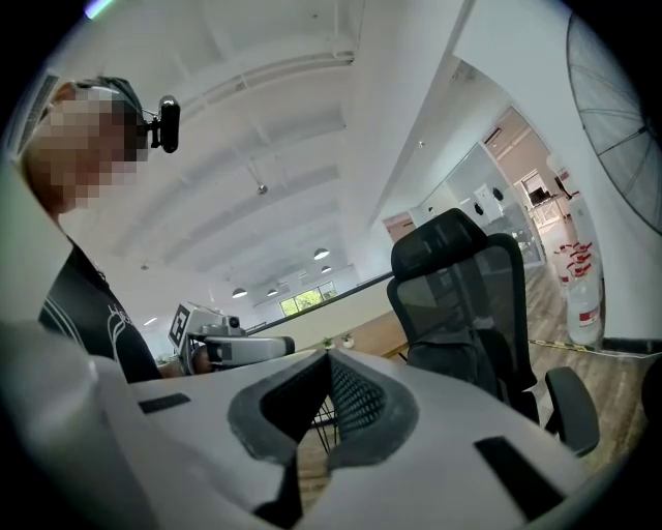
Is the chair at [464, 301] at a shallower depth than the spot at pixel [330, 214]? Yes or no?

Yes.

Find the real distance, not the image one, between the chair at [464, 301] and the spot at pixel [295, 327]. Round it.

Roughly 4 feet.

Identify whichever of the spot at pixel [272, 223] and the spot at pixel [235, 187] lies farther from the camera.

The spot at pixel [272, 223].

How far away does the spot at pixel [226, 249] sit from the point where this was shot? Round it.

Roughly 13 feet.

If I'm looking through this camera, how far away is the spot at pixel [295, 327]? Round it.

Roughly 4 feet.

